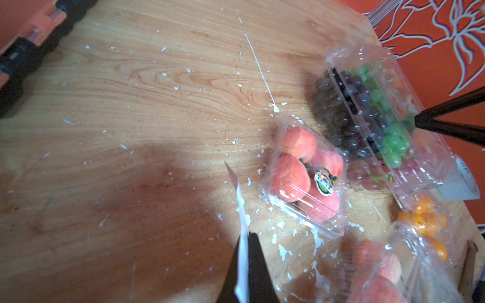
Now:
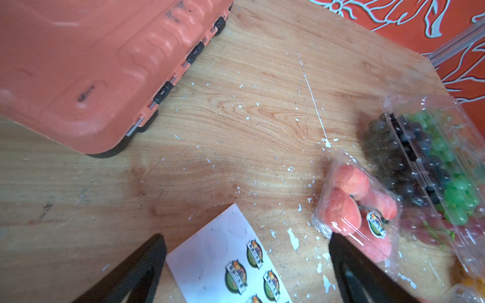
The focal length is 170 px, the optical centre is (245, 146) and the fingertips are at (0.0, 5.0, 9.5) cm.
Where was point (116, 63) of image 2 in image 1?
out of view
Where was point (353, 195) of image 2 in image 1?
[302, 158]
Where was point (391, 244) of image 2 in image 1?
[339, 199]
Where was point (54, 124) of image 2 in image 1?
out of view
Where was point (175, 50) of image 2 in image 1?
out of view
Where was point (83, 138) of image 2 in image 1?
out of view
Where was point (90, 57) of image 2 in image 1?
out of view
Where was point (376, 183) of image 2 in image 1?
[323, 141]
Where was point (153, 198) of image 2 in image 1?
[35, 210]
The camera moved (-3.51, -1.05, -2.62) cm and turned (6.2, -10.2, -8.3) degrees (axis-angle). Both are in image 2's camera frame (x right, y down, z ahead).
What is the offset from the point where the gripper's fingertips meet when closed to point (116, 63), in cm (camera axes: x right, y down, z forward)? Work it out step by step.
Match in image 1: out of view, so can't triangulate
Depth ≈ 12.4 cm
Right of the camera ≈ -9.4 cm
Down from the camera ≈ -5.7 cm
Offset = (right, down, depth) - fingertips = (-9.4, -5.7, 12.4) - (0.0, 5.0, 9.5) = (-9.4, -10.7, 2.9) cm
Between the fingers? no
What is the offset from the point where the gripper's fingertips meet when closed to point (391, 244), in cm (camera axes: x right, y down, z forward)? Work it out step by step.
Match in image 1: (339, 199)
Lens distortion: small
Corrected for the turn = (339, 199) rotated by (-6.2, 10.2, 8.3) degrees = (377, 246)
Parallax in x = 377 - 391 = -14 px
Pixels from centre = 377 - 245 = 132 px
Depth = (focal length × move right - pixels from centre × move ahead) / parallax = (170 × (-3.51) - 132 × (-2.62)) / (-14) = (-596.7 - (-345.84)) / (-14) = -250.86 / (-14) = 17.9 cm
Right of the camera ≈ 15.5 cm
Down from the camera ≈ 9.7 cm
Offset = (right, down, depth) - fingertips = (15.5, 9.7, 17.9) - (0.0, 5.0, 9.5) = (15.5, 4.7, 8.4) cm
Between the fingers? no
